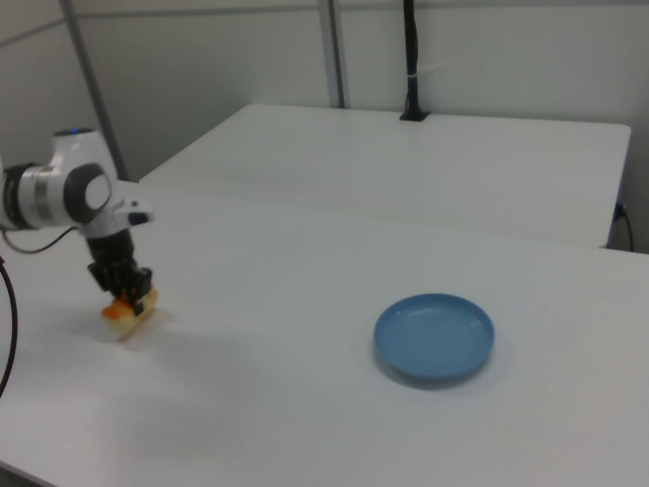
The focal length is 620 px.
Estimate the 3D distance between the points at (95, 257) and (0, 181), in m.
0.353
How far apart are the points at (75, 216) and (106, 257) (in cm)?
15.5
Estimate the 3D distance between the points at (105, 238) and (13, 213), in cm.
16.9
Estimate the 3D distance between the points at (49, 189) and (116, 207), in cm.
14.3
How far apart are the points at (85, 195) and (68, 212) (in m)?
0.036
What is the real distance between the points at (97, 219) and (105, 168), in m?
0.087
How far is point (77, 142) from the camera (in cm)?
96.5
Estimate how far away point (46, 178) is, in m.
0.918
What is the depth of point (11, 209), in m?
0.924
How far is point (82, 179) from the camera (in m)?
0.928
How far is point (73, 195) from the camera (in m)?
0.916
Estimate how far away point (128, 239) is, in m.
1.088
